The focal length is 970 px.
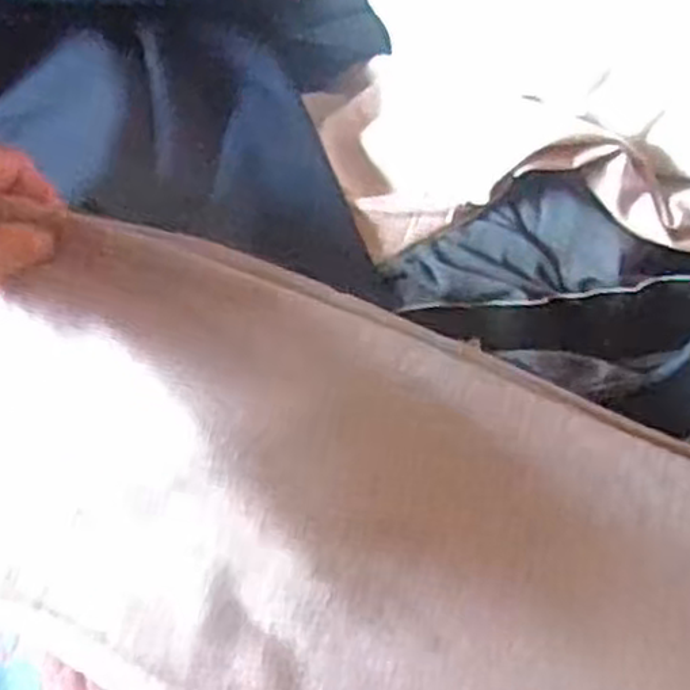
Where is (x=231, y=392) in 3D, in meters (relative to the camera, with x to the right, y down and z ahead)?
(-0.055, 0.023, 0.476)

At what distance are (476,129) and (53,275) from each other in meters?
0.237

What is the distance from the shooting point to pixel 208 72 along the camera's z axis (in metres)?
0.551

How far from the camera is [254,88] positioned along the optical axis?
55.6cm

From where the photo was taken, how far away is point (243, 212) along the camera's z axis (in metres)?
0.532

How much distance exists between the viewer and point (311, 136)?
55.4 cm

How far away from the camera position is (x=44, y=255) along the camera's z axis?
0.491 m

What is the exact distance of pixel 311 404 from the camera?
47.4cm

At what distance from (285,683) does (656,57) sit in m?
0.365

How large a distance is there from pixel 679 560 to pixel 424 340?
16.6 cm

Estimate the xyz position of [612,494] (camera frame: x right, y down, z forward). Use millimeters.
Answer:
(132, 74, 471)

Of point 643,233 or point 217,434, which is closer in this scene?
point 217,434

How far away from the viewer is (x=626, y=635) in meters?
0.466

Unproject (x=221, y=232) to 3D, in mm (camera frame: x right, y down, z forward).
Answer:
(-65, -59, 526)

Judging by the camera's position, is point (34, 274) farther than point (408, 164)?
No

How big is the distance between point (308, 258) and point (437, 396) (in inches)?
4.25

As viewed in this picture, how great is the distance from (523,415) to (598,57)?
7.54 inches

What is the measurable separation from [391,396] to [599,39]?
21.4cm

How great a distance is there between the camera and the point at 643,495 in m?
0.469

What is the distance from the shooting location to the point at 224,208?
1.741 feet

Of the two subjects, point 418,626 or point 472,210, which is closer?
point 418,626
